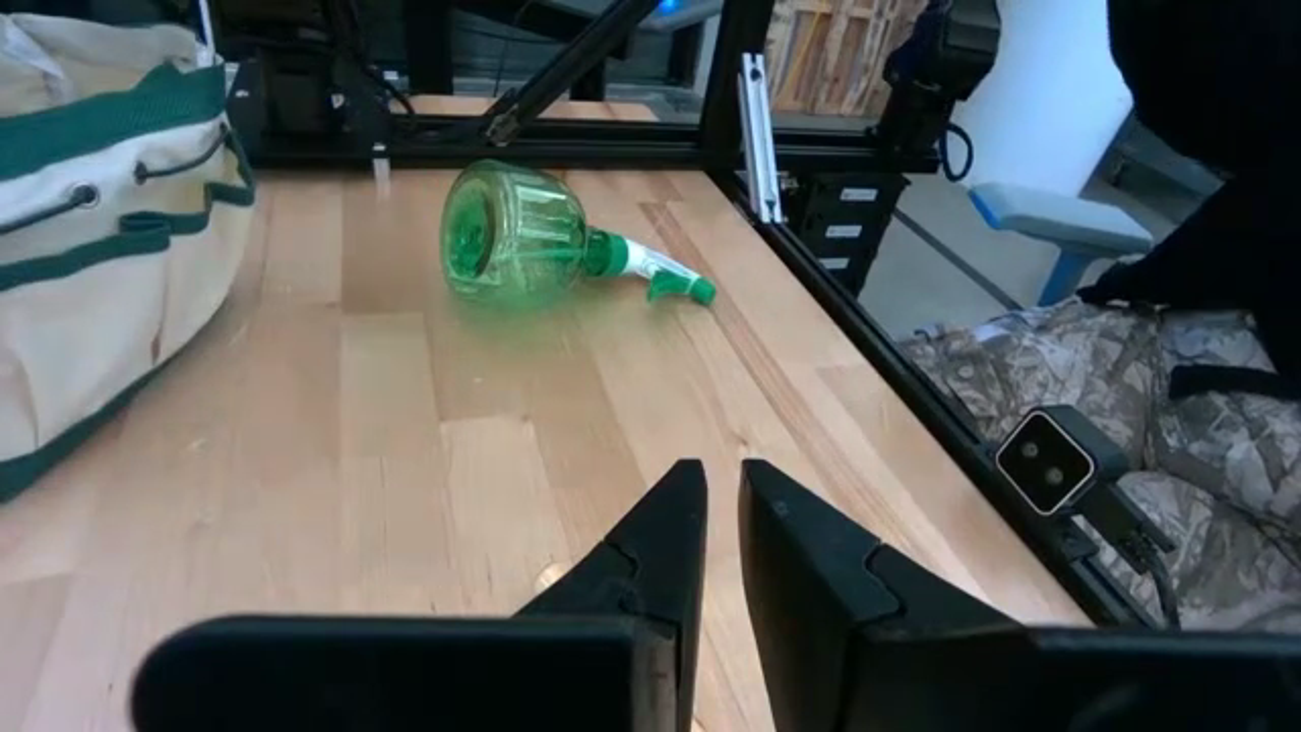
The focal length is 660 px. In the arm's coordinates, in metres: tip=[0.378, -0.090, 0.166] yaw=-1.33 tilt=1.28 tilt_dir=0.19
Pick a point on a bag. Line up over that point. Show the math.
Bag: pixel (125, 165)
Where the gripper would land: below the image
Error right in the image ~ -0.213 m
Error up in the image ~ 0.172 m
Image right, in the arm's axes = (cos(yaw), sin(yaw)) = (cos(-1.33), sin(-1.33)) = (0.238, -0.971)
Image up, in the arm's axes = (-sin(yaw), cos(yaw)) = (0.971, 0.238)
Move = error right * image right + error up * image up = -0.213 * (0.238, -0.971) + 0.172 * (0.971, 0.238) = (0.116, 0.248) m
Goal = tip + move = (0.378, -0.090) + (0.116, 0.248) = (0.494, 0.158) m
Distance to move = sqrt(0.116**2 + 0.248**2) = 0.274 m
Lined up to begin with (within 0.02 m)? 0.274 >= 0.02, so no
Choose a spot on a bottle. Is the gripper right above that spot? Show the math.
Bottle: pixel (521, 242)
Where the gripper would land: below the image
Error right in the image ~ -0.074 m
Error up in the image ~ 0.266 m
Image right, in the arm's axes = (cos(yaw), sin(yaw)) = (cos(-1.33), sin(-1.33)) = (0.238, -0.971)
Image up, in the arm's axes = (-sin(yaw), cos(yaw)) = (0.971, 0.238)
Move = error right * image right + error up * image up = -0.074 * (0.238, -0.971) + 0.266 * (0.971, 0.238) = (0.241, 0.135) m
Goal = tip + move = (0.378, -0.090) + (0.241, 0.135) = (0.619, 0.045) m
Distance to move = sqrt(0.241**2 + 0.135**2) = 0.276 m
Lined up (within 0.02 m)? 0.276 >= 0.02, so no
